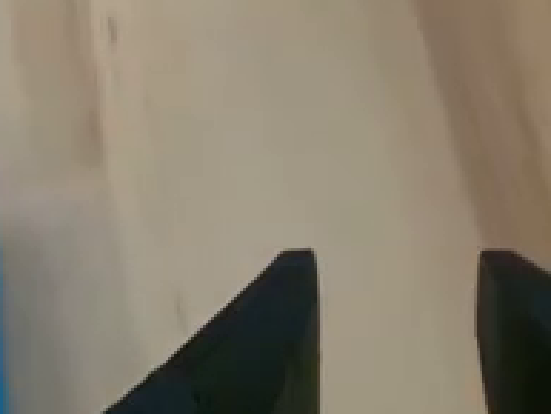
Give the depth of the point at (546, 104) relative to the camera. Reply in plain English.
The distance from the camera to the point at (546, 104) is 302 millimetres.
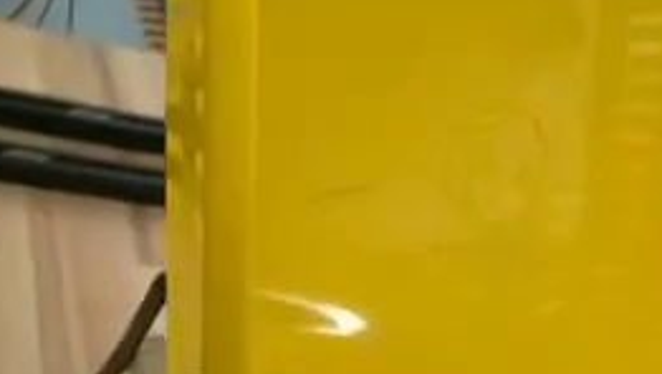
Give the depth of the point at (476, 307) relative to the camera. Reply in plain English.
The distance from the camera to the point at (476, 307) is 239 millimetres.
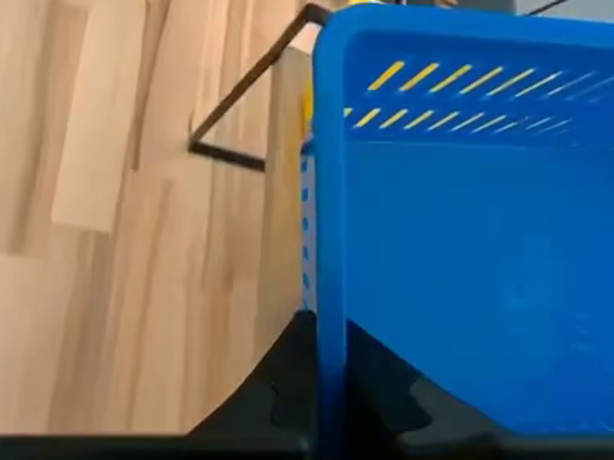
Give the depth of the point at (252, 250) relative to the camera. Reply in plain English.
The distance from the camera to the point at (252, 250) is 405 millimetres.
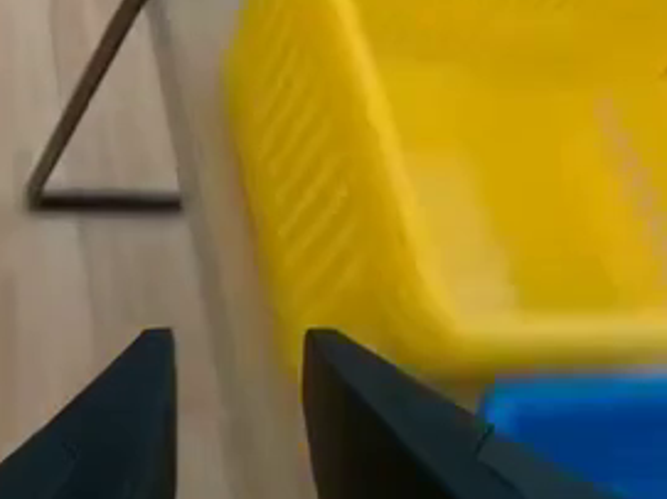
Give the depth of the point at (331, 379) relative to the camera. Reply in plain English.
The distance from the camera to the point at (331, 379) is 94 millimetres.
